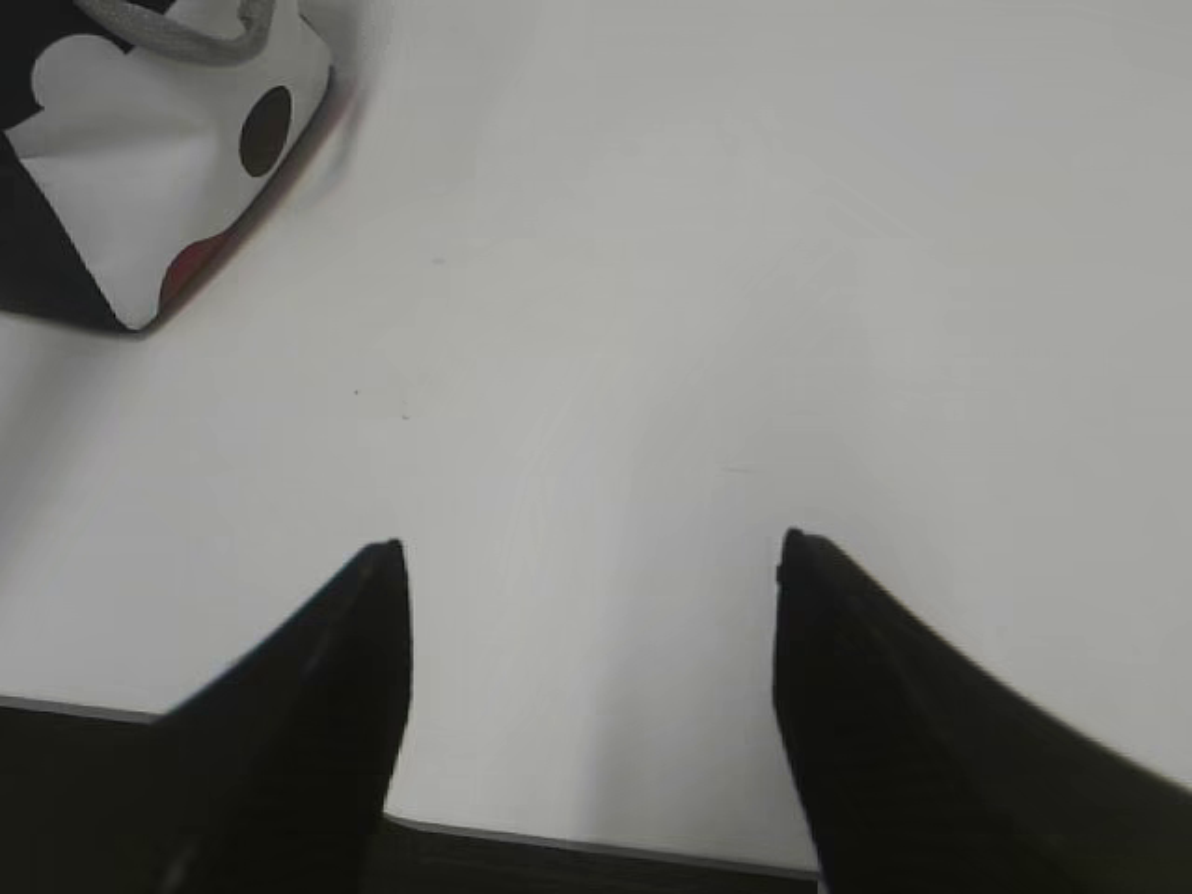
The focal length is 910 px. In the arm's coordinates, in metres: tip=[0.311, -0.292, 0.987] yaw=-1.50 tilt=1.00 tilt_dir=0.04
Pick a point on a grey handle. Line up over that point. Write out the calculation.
Grey handle: at (146, 28)
Spot straight below the gripper: (551, 850)
Offset right in the image ≈ -0.163 m
Offset up in the image ≈ 0.284 m
Image right, in the arm's axes = (cos(yaw), sin(yaw)) = (cos(-1.50), sin(-1.50)) = (0.071, -0.997)
Image up, in the arm's axes = (-sin(yaw), cos(yaw)) = (0.997, 0.071)
Move = offset right × image right + offset up × image up = -0.163 × (0.071, -0.997) + 0.284 × (0.997, 0.071) = (0.272, 0.183) m
Goal = tip + move = (0.311, -0.292) + (0.272, 0.183) = (0.583, -0.109) m
Length of the move = √(0.272² + 0.183²) = 0.328 m
Lined up to begin with (within 0.02 m)? 0.328 ≥ 0.02, so no
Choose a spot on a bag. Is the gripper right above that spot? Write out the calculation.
Bag: at (151, 112)
Spot straight below the gripper: (551, 850)
Offset right in the image ≈ -0.175 m
Offset up in the image ≈ 0.285 m
Image right, in the arm's axes = (cos(yaw), sin(yaw)) = (cos(-1.50), sin(-1.50)) = (0.071, -0.997)
Image up, in the arm's axes = (-sin(yaw), cos(yaw)) = (0.997, 0.071)
Move = offset right × image right + offset up × image up = -0.175 × (0.071, -0.997) + 0.285 × (0.997, 0.071) = (0.272, 0.195) m
Goal = tip + move = (0.311, -0.292) + (0.272, 0.195) = (0.583, -0.097) m
Length of the move = √(0.272² + 0.195²) = 0.335 m
Lined up (within 0.02 m)? 0.335 ≥ 0.02, so no
